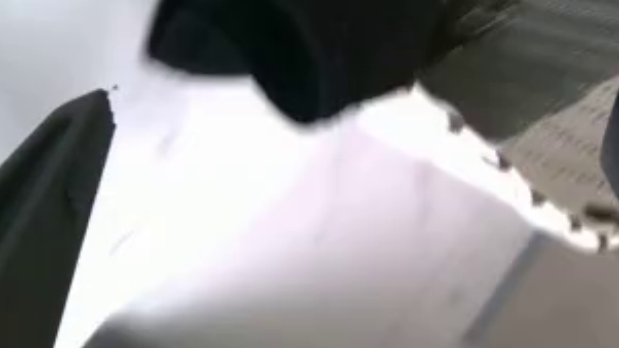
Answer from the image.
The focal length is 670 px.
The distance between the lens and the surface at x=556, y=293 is 1.046 meters.
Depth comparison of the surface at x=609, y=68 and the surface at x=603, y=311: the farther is the surface at x=603, y=311.
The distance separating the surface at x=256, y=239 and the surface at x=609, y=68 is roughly 0.439 meters.
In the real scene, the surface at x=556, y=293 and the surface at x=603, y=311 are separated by 0.074 meters, point to point.
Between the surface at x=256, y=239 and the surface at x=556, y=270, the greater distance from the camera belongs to the surface at x=556, y=270.
